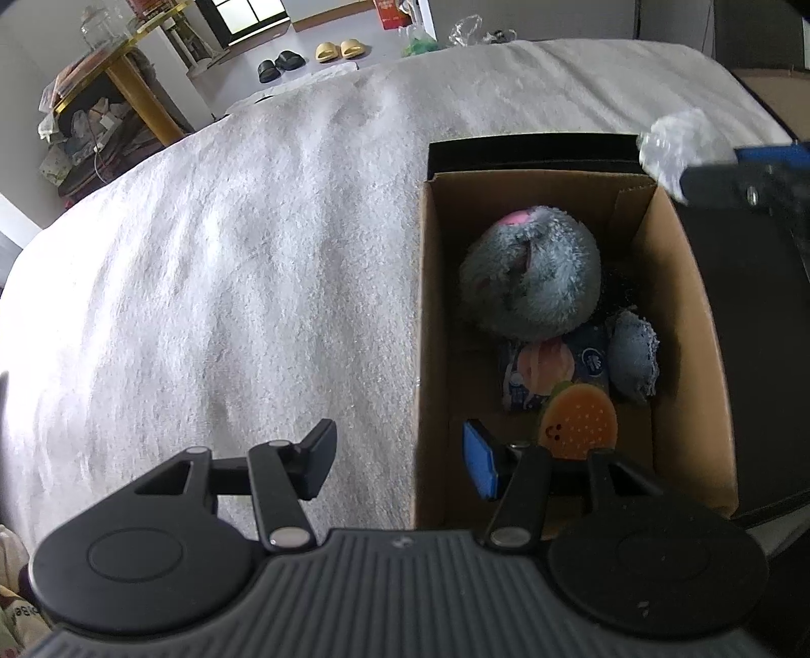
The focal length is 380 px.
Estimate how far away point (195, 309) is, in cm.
35.5
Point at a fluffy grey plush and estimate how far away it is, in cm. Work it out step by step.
Pixel: (530, 277)
Edges: (510, 215), (550, 338)
Size in pixels = sqrt((550 - 510)^2 + (338 - 215)^2) = 129 px
True size: about 7.0 cm
Distance from the camera = focal length * true size / size in pixels = 380 * 7.0 / 129 = 20.6 cm
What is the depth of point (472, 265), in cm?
20.4
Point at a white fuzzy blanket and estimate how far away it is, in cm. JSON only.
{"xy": [226, 298], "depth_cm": 34.6}
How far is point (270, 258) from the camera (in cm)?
35.2
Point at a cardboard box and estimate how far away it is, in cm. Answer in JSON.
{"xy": [682, 437], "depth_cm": 16.1}
